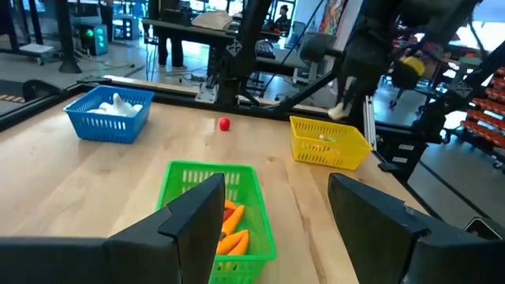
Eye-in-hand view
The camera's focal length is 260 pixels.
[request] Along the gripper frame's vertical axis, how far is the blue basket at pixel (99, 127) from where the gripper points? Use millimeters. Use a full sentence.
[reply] The up/down move of the end effector in its own frame that lines it up with the blue basket at pixel (99, 127) is 65 mm down.
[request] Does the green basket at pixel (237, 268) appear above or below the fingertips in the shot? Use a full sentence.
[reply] The green basket at pixel (237, 268) appears below the fingertips in the shot.
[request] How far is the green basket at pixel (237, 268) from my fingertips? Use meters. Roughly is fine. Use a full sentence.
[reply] Right now, the green basket at pixel (237, 268) is 0.15 m from the gripper tips.
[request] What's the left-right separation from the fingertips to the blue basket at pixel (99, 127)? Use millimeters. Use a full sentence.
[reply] Measured sideways from the fingers, the position of the blue basket at pixel (99, 127) is 276 mm left.
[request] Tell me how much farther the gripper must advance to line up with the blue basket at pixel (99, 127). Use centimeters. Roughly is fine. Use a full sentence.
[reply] In the gripper's forward direction, the gap from the tips to the blue basket at pixel (99, 127) measures 32 cm.
